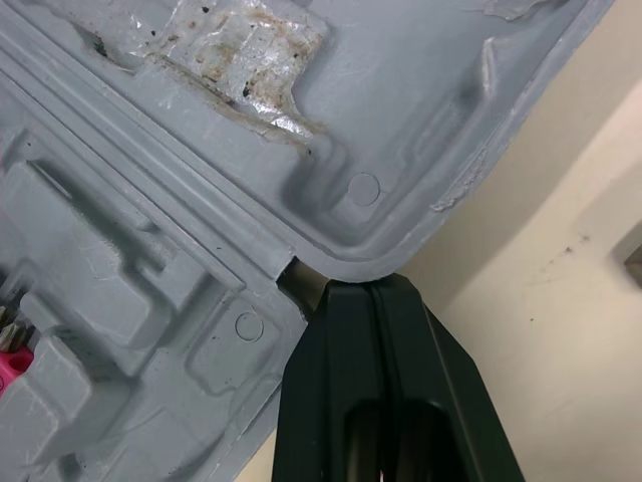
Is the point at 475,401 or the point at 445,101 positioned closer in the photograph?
the point at 475,401

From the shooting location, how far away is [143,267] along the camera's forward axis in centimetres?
10.0

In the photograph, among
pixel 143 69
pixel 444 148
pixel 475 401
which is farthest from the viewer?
pixel 143 69

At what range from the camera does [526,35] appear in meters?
0.079

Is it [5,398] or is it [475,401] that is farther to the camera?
[5,398]

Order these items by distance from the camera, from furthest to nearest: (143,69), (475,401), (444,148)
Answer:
1. (143,69)
2. (444,148)
3. (475,401)

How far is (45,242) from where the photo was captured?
4.14 inches

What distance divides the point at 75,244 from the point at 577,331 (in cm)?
12.7

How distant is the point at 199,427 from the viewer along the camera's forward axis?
3.95 inches

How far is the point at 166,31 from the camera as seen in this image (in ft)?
0.368

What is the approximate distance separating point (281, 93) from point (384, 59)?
27 mm

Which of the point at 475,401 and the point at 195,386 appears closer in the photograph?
the point at 475,401

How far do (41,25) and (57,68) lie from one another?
0.021m

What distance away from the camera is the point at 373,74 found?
0.097 meters

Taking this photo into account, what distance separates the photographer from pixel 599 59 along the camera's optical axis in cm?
9.1

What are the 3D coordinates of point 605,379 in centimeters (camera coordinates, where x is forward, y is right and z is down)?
(8.8, 6.5, 3.1)

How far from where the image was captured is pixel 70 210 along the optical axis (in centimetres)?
10.3

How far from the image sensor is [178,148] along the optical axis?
0.099m

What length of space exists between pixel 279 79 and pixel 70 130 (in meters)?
0.058

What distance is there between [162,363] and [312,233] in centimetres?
5.5

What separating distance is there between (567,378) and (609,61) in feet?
0.245

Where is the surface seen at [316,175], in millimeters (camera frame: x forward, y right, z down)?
(95, -2, -16)

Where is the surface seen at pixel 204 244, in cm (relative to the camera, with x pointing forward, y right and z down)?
(9.2, -2.8, 0.0)
